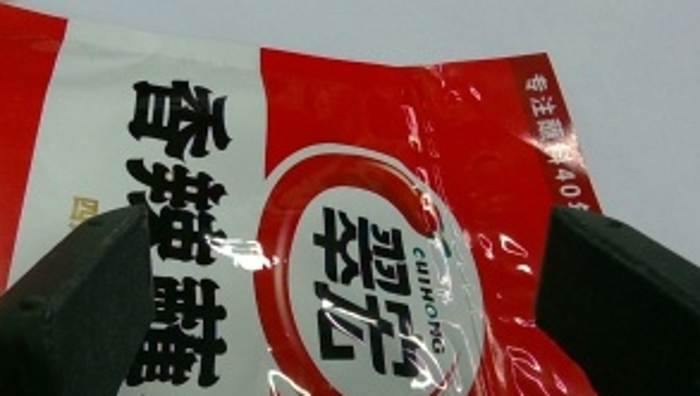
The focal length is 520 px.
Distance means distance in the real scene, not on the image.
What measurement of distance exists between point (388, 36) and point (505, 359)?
118 mm

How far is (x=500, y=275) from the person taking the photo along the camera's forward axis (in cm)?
15.1

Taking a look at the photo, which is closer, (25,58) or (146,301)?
(146,301)

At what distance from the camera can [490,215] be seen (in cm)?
16.0

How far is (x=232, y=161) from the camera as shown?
139 millimetres

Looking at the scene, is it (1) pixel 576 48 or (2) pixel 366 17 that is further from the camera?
(1) pixel 576 48

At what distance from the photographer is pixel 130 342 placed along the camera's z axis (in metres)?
0.081

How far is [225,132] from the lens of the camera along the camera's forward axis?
141 mm

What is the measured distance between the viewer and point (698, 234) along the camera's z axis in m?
0.199

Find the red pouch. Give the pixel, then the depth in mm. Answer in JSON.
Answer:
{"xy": [369, 273], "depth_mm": 141}

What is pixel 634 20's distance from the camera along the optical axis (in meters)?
0.257

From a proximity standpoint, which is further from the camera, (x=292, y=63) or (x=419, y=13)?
(x=419, y=13)

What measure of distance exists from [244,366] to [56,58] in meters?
0.094

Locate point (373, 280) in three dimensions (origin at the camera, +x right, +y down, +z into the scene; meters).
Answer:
(0.006, 0.022, 0.140)

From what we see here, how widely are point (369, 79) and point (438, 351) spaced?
0.090 m

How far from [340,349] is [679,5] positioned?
262 millimetres

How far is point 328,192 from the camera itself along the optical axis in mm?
148

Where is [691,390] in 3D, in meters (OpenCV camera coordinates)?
(0.043, 0.025, 0.070)
